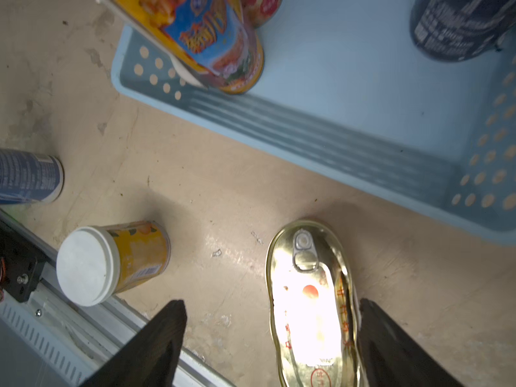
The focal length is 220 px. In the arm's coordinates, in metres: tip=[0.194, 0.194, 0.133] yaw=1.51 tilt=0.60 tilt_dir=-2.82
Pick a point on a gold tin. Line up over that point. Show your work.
Gold tin: at (314, 307)
Going straight down, the gripper lands at: (298, 268)
Error right in the image ≈ 0.013 m
Error up in the image ≈ -0.027 m
Image right, in the arm's axes = (cos(yaw), sin(yaw)) = (cos(1.51), sin(1.51)) = (0.061, 0.998)
Image up, in the arm's axes = (-sin(yaw), cos(yaw)) = (-0.998, 0.061)
Move = error right × image right + error up × image up = 0.013 × (0.061, 0.998) + (-0.027) × (-0.998, 0.061) = (0.028, 0.011) m
Goal = tip + move = (0.194, 0.194) + (0.028, 0.011) = (0.222, 0.205) m
Distance to move = √(0.028² + 0.011²) = 0.030 m
Lined up to begin with (within 0.02 m)? 0.030 ≥ 0.02, so no
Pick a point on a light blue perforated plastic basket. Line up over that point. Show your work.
Light blue perforated plastic basket: at (407, 125)
Going straight down, the gripper lands at: (298, 268)
Error right in the image ≈ 0.094 m
Error up in the image ≈ 0.115 m
Image right, in the arm's axes = (cos(yaw), sin(yaw)) = (cos(1.51), sin(1.51)) = (0.061, 0.998)
Image up, in the arm's axes = (-sin(yaw), cos(yaw)) = (-0.998, 0.061)
Move = error right × image right + error up × image up = 0.094 × (0.061, 0.998) + 0.115 × (-0.998, 0.061) = (-0.109, 0.101) m
Goal = tip + move = (0.194, 0.194) + (-0.109, 0.101) = (0.085, 0.295) m
Distance to move = √((-0.109)² + 0.101²) = 0.149 m
Lined up to begin with (within 0.02 m)? 0.149 ≥ 0.02, so no
